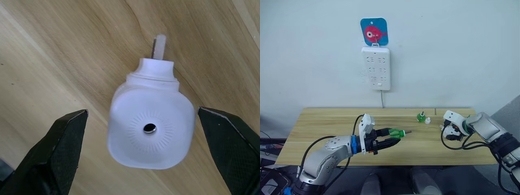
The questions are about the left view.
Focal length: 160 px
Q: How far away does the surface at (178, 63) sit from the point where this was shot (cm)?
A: 11.7 cm from the camera.
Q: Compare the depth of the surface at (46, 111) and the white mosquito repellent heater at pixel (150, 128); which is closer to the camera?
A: Closer: the white mosquito repellent heater at pixel (150, 128)
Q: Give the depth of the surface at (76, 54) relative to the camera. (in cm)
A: About 11.5 cm.
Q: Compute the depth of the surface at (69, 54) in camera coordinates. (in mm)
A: About 115 mm.
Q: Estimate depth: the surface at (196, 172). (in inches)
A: Estimated at 5.9 in.
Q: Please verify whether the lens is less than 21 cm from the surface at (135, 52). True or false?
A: True
